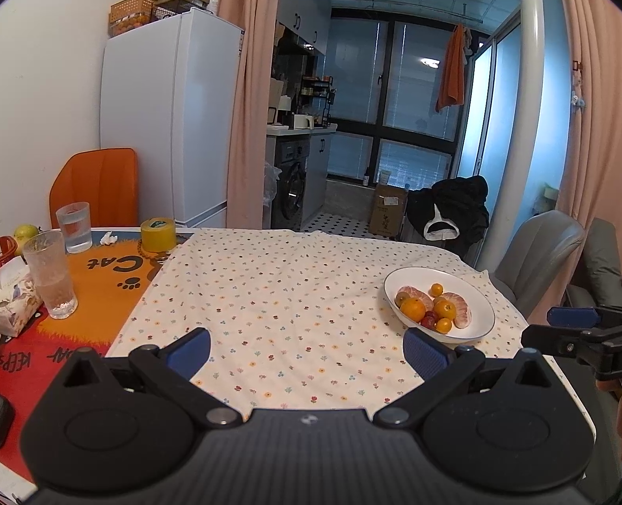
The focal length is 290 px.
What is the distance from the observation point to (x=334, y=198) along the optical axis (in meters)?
3.06

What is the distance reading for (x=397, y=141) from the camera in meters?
2.71

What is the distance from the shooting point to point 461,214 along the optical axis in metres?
1.27

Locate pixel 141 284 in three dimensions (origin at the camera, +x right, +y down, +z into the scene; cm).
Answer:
(-30.0, 5.5, 45.6)

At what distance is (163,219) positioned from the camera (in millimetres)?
602

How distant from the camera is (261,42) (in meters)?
1.12

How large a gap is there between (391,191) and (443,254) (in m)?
2.08

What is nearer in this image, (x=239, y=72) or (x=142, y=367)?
(x=142, y=367)

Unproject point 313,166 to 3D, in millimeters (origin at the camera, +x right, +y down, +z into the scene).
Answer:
(26, -748, 2468)

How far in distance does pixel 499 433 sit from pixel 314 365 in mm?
329

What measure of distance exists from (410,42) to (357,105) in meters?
0.92

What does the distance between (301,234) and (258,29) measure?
1.10m

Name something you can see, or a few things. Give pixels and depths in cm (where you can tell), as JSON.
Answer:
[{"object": "yellow tape roll", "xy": [158, 234], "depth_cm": 55.2}, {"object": "white plate", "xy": [475, 291], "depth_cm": 49.3}, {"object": "tissue box", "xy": [13, 301]}]

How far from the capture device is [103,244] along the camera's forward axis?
0.56m

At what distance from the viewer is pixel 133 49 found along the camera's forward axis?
2.660 feet

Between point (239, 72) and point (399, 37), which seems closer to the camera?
point (239, 72)

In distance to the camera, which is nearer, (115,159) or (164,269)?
(164,269)

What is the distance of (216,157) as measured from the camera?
1.19m
